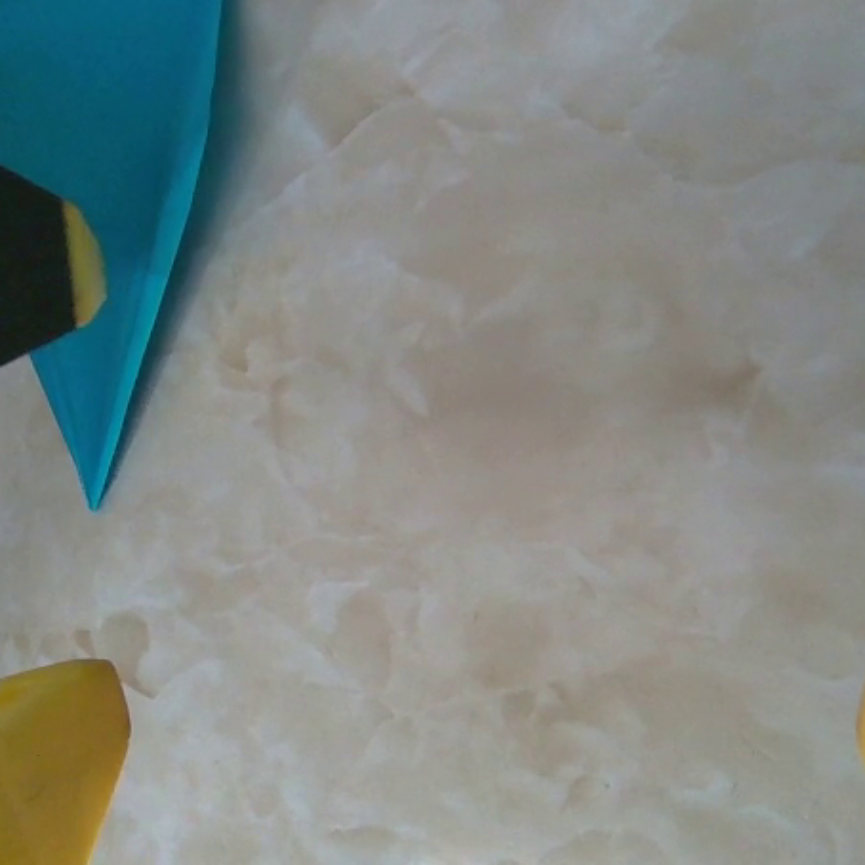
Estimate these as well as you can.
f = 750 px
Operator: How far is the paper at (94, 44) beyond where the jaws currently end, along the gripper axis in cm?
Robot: 23.3
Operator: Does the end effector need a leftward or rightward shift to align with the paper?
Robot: left
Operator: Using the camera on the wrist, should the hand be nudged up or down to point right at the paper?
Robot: up
